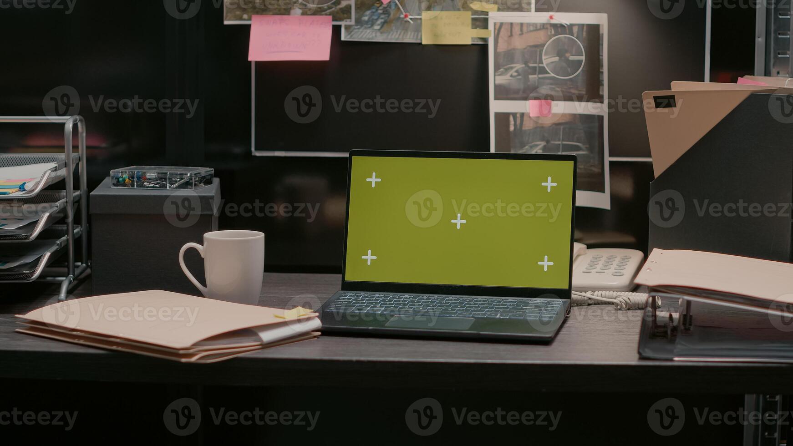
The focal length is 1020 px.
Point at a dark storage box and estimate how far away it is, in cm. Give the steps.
Pixel: (148, 236)
Endpoints: (93, 258), (218, 209)
Apparent span = √((218 - 93)² + (258 - 209)²) = 134 px
Real span ≈ 20.3 cm
Distance = focal length × real span / apparent span = 1020 × 20.3 / 134 = 154.5 cm
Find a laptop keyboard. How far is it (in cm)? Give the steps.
Pixel: (445, 306)
Endpoints: (332, 303), (562, 308)
Apparent span = √((562 - 332)² + (308 - 303)²) = 230 px
Real span ≈ 32.4 cm
Distance = focal length × real span / apparent span = 1020 × 32.4 / 230 = 143.7 cm
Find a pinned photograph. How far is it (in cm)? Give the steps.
Pixel: (552, 93)
Endpoints: (526, 13), (588, 205)
Apparent span = √((588 - 526)² + (205 - 13)²) = 202 px
Real span ≈ 34.7 cm
Distance = focal length × real span / apparent span = 1020 × 34.7 / 202 = 175.2 cm
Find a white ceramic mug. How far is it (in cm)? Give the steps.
Pixel: (230, 265)
Endpoints: (190, 241), (261, 286)
Apparent span = √((261 - 190)² + (286 - 241)²) = 84 px
Real span ≈ 11.8 cm
Distance = focal length × real span / apparent span = 1020 × 11.8 / 84 = 143.3 cm
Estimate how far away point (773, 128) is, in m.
1.473
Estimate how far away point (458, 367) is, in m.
1.239
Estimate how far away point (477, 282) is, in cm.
151.1
